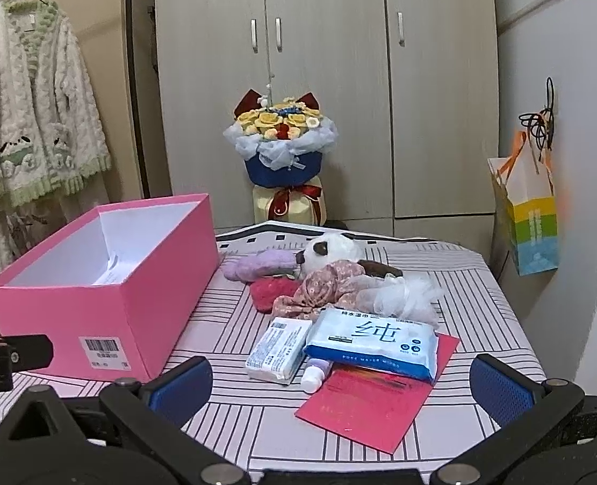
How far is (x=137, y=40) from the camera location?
1.269 metres

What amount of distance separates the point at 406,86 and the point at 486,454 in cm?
120.7

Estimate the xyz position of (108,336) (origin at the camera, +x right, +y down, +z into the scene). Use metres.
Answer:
(-0.180, 0.085, 0.340)

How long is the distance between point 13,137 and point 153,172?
1.964ft

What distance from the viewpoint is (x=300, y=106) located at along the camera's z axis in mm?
983

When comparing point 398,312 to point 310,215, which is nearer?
point 398,312

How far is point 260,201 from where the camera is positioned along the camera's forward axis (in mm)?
1069

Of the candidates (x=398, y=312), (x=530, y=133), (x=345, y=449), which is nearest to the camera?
(x=345, y=449)

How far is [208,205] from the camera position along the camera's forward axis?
0.580 meters

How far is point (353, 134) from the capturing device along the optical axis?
1.176 meters

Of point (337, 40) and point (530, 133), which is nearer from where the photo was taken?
point (530, 133)

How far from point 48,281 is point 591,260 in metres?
0.929

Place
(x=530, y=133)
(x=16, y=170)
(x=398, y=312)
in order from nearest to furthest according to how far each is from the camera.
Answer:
1. (x=398, y=312)
2. (x=530, y=133)
3. (x=16, y=170)

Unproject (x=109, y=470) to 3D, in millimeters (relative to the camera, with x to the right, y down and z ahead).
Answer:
(-32, 36, 53)

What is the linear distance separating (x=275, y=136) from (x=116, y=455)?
3.017 feet

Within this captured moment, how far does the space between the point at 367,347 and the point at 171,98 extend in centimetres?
109.4

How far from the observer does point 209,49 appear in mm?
1109

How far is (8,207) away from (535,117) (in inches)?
56.76

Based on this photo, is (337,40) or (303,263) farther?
(337,40)

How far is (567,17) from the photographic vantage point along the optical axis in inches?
24.75

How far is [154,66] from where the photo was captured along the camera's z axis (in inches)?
54.61

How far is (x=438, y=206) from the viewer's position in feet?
4.052

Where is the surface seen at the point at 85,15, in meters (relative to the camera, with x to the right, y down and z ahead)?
(-0.818, -0.853, 1.167)
